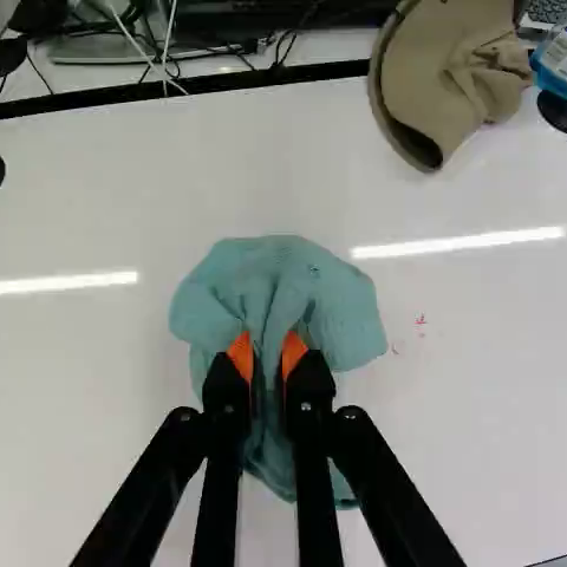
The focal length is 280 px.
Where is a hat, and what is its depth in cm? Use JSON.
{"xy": [455, 65], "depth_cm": 36.6}
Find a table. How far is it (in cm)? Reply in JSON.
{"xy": [31, 414], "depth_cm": 28.0}
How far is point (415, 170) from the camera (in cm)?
36.2
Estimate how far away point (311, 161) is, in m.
0.37
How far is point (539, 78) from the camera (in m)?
0.39
